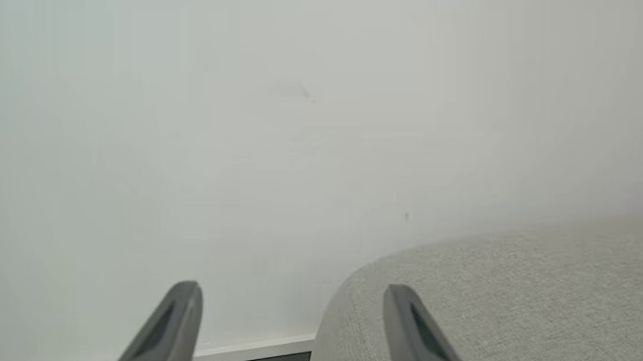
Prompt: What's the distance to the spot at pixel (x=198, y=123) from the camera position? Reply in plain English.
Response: Depth: 55.5 centimeters.

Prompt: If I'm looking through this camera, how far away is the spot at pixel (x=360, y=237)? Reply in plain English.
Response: That's 63.8 centimeters.

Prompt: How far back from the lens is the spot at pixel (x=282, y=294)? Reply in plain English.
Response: Approximately 65.1 centimeters.

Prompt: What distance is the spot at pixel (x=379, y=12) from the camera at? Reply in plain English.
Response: Roughly 54.6 centimeters.

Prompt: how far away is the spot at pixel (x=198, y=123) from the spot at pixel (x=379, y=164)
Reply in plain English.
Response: Best guess: 22.8 centimeters.

